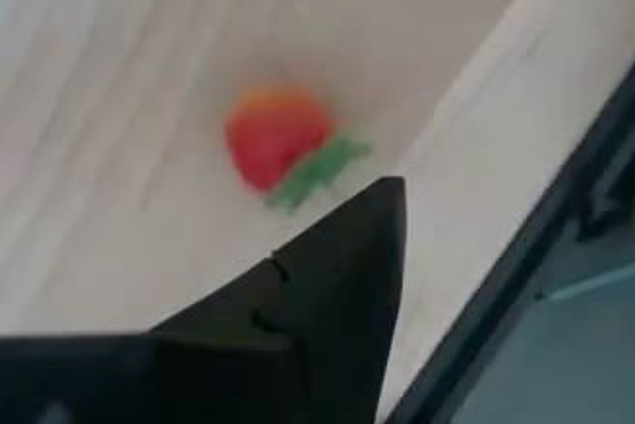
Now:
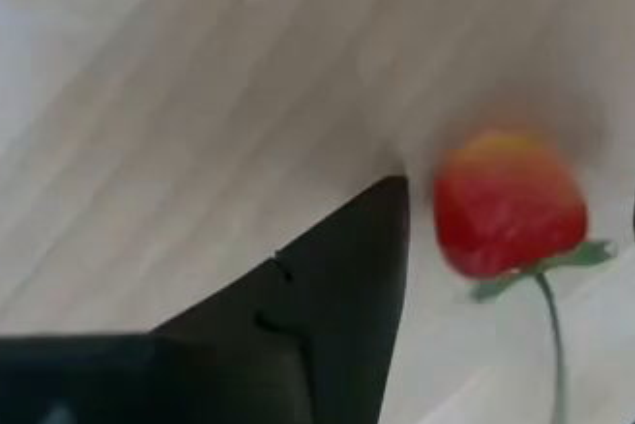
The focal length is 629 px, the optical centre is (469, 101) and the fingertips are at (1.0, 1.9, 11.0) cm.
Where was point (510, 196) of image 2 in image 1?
[280, 129]
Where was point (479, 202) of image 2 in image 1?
[259, 138]
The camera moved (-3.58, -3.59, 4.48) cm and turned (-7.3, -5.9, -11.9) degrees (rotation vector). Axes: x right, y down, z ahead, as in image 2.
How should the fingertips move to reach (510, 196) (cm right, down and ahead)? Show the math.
Same point in image 1: (280, 129)
Lens distortion: small
Without the rotation = (280, 129) rotated by (7.3, 5.9, 11.9) degrees = (354, 17)
Shift in y = 17 - 196 = -179 px
Pixels from centre = 17 - 101 = -84 px
Depth = (focal length * move down - pixels from centre * move ahead) / shift = (629 * (-3.59) - (-84) * 4.48) / (-179) = (-2258.11 - (-376.32)) / (-179) = -1881.79 / (-179) = 10.5 cm
Right of the camera = (x - centre x) * depth / focal length = (510 - 469) * 10.5 / 629 = 0.7 cm
Down from the camera = (y - centre y) * depth / focal length = (196 - 101) * 10.5 / 629 = 1.6 cm
Offset = (right, down, depth) - fingertips = (0.7, 1.6, 10.5) - (1.0, 1.9, 11.0) = (-0.3, -0.3, -0.5) cm
If I closed now, would that point be between the fingertips? yes
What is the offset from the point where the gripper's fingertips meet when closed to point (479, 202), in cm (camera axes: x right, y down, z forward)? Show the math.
Same point in image 1: (259, 138)
Lens distortion: small
Without the rotation = (259, 138) rotated by (7.3, 5.9, 11.9) degrees = (333, 22)
Shift in y = 22 - 202 = -180 px
Pixels from centre = 22 - 101 = -79 px
Depth = (focal length * move down - pixels from centre * move ahead) / shift = (629 * (-3.59) - (-79) * 4.48) / (-180) = (-2258.11 - (-353.92)) / (-180) = -1904.19 / (-180) = 10.6 cm
Right of the camera = (x - centre x) * depth / focal length = (479 - 469) * 10.6 / 629 = 0.2 cm
Down from the camera = (y - centre y) * depth / focal length = (202 - 101) * 10.6 / 629 = 1.7 cm
Offset = (right, down, depth) - fingertips = (0.2, 1.7, 10.6) - (1.0, 1.9, 11.0) = (-0.8, -0.2, -0.4) cm
If I closed now, would that point be between the fingertips? yes
